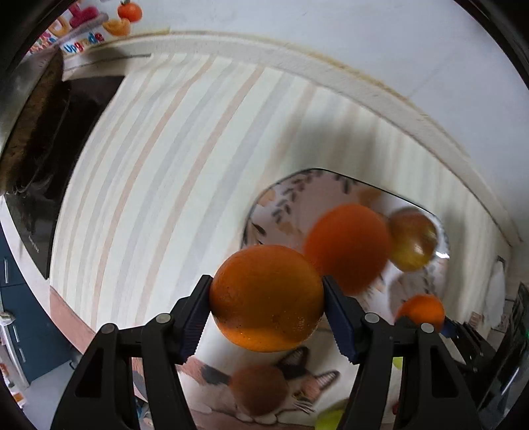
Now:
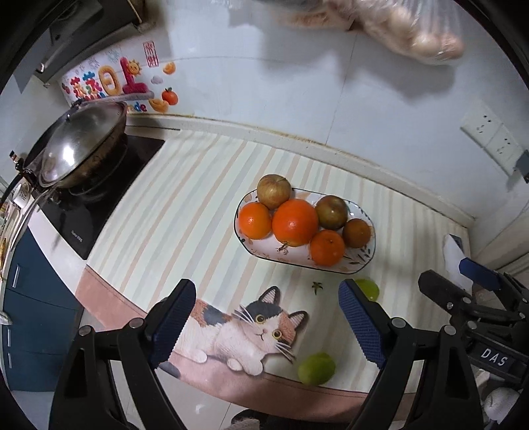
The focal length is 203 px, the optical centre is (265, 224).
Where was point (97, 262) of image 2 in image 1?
[59, 282]
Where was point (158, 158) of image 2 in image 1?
[114, 106]
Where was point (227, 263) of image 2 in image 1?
hidden
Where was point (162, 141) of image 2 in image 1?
[122, 78]
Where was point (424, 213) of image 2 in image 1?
[487, 229]
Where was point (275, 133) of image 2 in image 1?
[321, 60]
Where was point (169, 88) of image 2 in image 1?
[126, 1]
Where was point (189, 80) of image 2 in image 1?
out of view
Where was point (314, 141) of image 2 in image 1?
[388, 89]
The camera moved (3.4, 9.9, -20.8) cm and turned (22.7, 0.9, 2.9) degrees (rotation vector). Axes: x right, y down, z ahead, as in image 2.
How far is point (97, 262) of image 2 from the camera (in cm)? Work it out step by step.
In image 1: (59, 282)
Lens distortion: too large to triangulate
Estimated depth ≈ 34.0 cm
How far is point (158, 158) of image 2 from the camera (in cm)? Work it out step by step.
In image 1: (114, 106)
Lens distortion: too large to triangulate
Estimated depth ≈ 47.7 cm
